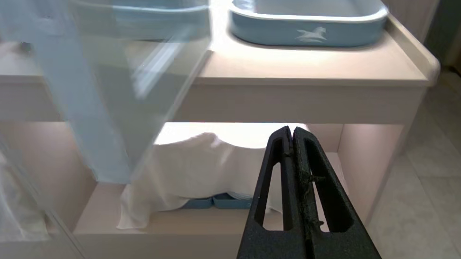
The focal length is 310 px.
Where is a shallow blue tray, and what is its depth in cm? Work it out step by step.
Position in the image: (308, 25)
Edge pixels: (228, 14), (387, 14)
Size in the image = 387 - 228 = 159 px
True size: about 31.8 cm
Distance = focal length * true size / size in the image = 310 * 31.8 / 159 = 62.0 cm
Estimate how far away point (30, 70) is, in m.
0.515
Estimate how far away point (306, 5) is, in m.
0.811
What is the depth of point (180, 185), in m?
0.838
